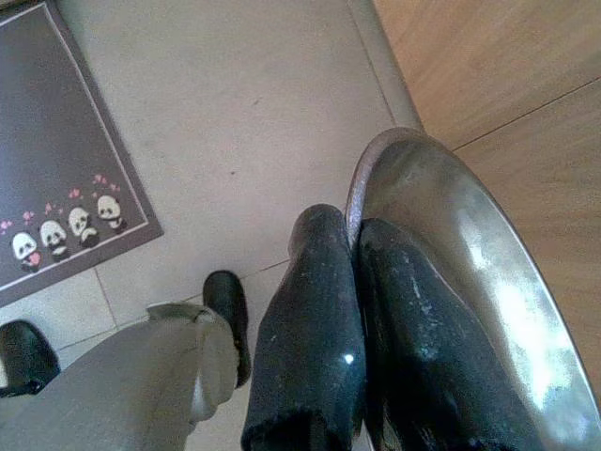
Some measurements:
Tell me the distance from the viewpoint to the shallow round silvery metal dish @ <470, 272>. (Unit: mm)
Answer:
204 mm.
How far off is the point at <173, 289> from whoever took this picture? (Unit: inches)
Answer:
25.1 in.
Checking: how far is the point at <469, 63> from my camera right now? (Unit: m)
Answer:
0.491 m.
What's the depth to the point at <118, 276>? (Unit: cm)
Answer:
63.1 cm.
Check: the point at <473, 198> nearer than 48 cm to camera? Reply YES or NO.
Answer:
YES.
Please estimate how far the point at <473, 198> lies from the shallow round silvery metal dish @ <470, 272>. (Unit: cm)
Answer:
4.0 cm.
